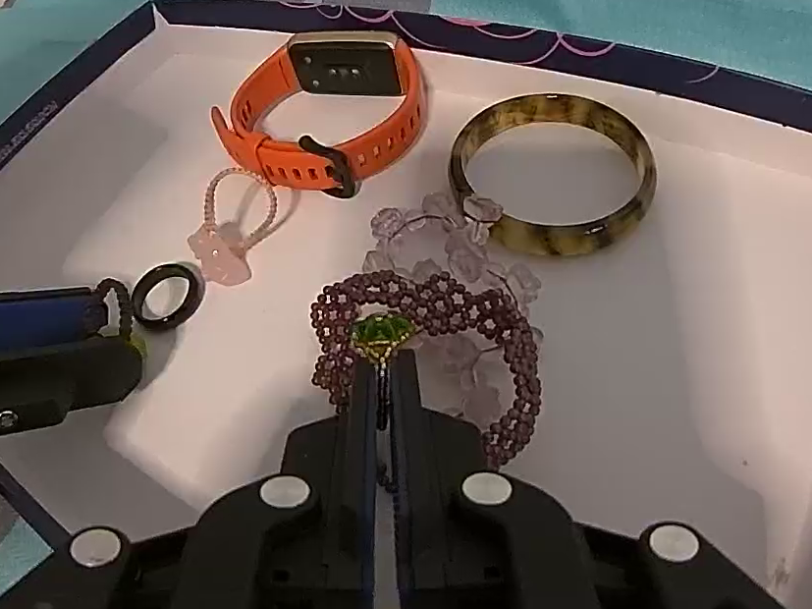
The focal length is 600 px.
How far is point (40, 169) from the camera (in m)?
0.22
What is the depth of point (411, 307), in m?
0.14
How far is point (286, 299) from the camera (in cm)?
16.4
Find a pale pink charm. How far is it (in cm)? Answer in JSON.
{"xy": [222, 261], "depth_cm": 17.2}
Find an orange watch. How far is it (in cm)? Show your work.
Location: (369, 62)
Edge pixels: (258, 175), (406, 43)
Apparent span = √((406 − 258)² + (175 − 43)²) = 198 px
Real span ≈ 6.6 cm
Distance from the camera = focal length × real span ÷ apparent span = 600 × 6.6 ÷ 198 = 20.0 cm
